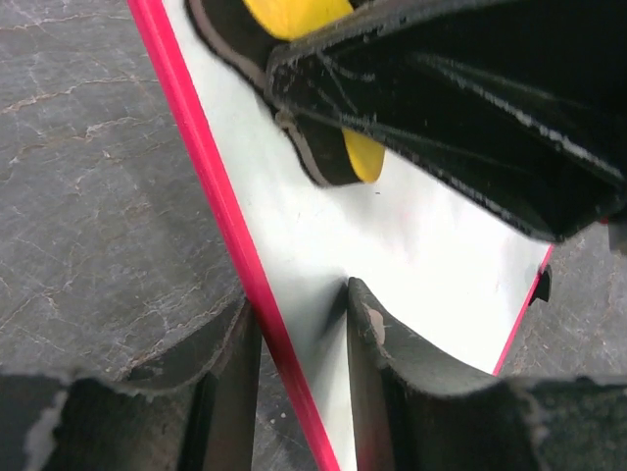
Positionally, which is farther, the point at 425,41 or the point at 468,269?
the point at 468,269

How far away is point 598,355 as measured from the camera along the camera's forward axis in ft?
1.26

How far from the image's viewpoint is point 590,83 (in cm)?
8.1

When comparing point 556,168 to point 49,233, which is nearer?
point 556,168

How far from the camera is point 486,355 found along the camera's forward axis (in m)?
0.27

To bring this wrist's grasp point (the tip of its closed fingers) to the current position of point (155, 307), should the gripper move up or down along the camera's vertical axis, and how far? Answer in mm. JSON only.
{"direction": "down", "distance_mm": 24}

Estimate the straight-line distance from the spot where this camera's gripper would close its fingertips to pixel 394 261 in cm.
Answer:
4.1

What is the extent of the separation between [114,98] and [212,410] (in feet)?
0.99

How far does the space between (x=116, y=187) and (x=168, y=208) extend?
0.04 m

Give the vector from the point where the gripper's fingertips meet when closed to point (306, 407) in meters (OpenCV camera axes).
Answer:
(0.001, 0.033, -0.022)

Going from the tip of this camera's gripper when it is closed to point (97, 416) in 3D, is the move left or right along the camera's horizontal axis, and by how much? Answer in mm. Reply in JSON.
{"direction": "left", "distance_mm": 18}

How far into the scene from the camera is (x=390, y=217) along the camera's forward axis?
0.16 m

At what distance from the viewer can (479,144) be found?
0.10 m

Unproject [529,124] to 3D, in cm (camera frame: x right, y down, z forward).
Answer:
(4.2, -2.2, 8.2)

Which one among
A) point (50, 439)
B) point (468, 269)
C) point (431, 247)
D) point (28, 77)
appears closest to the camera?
point (50, 439)

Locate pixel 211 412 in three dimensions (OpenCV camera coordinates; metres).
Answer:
(-0.017, 0.030, 0.072)

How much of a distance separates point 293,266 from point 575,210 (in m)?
0.07

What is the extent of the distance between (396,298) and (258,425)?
12.4cm

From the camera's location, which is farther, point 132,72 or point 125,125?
point 132,72

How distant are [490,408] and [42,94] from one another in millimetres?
341

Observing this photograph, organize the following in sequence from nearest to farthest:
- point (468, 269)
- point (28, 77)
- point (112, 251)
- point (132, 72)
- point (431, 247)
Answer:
point (431, 247)
point (468, 269)
point (112, 251)
point (28, 77)
point (132, 72)

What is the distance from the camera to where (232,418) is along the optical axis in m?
0.09

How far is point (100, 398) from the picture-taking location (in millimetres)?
40

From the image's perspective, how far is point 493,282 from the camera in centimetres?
26.1

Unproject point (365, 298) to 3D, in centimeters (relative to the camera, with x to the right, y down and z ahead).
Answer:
(1.5, 1.8, 12.2)

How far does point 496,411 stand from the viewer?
0.04 meters

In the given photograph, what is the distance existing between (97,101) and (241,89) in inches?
9.77
